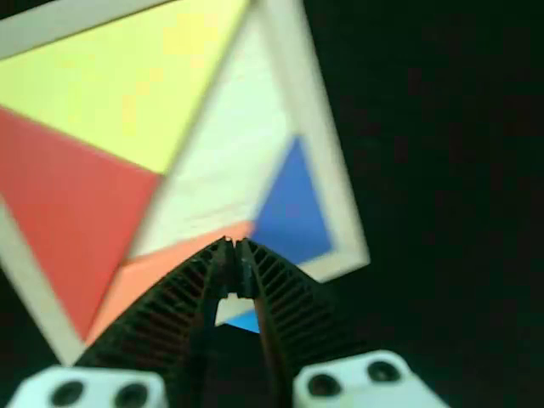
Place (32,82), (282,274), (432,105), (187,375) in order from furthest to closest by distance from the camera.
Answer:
1. (432,105)
2. (32,82)
3. (282,274)
4. (187,375)

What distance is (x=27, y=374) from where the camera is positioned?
0.151 m

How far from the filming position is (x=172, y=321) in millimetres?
90

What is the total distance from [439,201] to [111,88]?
13.6 centimetres

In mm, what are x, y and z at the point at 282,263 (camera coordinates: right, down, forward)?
(5, 19, 113)

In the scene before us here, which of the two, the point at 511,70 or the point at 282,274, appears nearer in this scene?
the point at 282,274

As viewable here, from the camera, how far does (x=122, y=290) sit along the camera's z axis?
150 mm

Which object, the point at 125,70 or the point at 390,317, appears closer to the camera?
the point at 125,70

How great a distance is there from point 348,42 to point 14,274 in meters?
0.149

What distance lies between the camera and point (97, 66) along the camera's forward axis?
0.131m

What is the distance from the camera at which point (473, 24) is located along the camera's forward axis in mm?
149

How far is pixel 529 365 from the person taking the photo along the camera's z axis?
0.194 m

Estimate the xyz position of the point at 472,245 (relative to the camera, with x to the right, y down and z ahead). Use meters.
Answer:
(0.091, 0.021, 0.171)

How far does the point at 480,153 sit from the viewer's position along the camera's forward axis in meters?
0.162

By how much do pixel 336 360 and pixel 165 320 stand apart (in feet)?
0.129

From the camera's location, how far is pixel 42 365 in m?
0.151

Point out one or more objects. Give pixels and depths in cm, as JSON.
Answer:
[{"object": "small blue triangle", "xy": [293, 212], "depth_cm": 15.4}, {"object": "big red triangle", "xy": [77, 204], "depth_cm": 13.9}, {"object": "big yellow triangle", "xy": [127, 77], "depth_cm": 13.3}]

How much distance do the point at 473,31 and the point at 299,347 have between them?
5.43 inches
